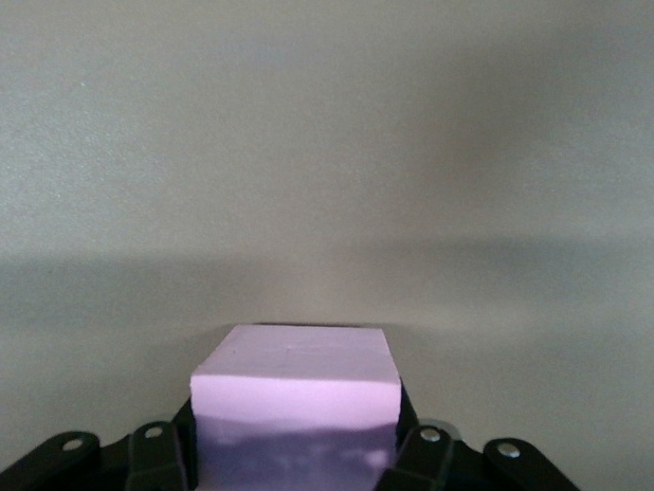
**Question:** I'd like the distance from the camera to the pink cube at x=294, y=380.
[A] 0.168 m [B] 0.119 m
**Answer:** B

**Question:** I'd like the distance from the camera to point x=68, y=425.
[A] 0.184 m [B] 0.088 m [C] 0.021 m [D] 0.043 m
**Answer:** A

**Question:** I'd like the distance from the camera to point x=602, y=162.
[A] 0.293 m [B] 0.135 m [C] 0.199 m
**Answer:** C

